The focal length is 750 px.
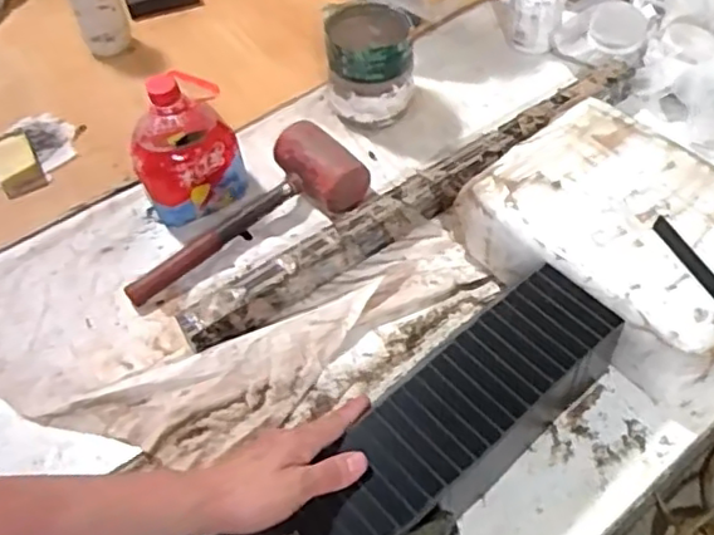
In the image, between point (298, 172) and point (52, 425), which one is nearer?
point (52, 425)

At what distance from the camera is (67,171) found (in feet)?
2.88

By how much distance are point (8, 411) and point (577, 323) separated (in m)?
0.52

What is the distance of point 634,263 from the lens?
2.073ft

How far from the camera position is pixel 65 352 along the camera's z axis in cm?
74.0

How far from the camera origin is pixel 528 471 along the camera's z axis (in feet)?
2.12

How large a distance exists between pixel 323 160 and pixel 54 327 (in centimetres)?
31.3

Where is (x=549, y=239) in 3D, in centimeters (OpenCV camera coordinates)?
(17.5, -2.6, 66.4)

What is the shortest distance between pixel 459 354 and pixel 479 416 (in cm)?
6.0

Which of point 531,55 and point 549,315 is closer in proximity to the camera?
point 549,315

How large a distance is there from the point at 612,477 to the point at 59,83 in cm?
78.2

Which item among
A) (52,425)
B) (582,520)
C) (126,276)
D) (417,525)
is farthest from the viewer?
(126,276)

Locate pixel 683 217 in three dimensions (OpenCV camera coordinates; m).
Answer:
(0.296, -0.045, 0.656)

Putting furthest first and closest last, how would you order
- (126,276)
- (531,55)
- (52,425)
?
(531,55), (126,276), (52,425)

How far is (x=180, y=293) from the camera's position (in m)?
0.78

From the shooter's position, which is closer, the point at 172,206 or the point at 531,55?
the point at 172,206

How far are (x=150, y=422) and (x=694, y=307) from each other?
0.48 meters

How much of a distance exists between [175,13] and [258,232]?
1.339 ft

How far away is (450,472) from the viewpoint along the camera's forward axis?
21.79 inches

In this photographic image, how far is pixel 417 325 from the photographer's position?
742 millimetres

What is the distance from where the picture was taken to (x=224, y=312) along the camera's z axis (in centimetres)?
70.5

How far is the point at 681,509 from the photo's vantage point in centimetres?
134.6

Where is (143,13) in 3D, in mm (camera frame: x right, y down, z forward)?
(-292, -351, 1043)
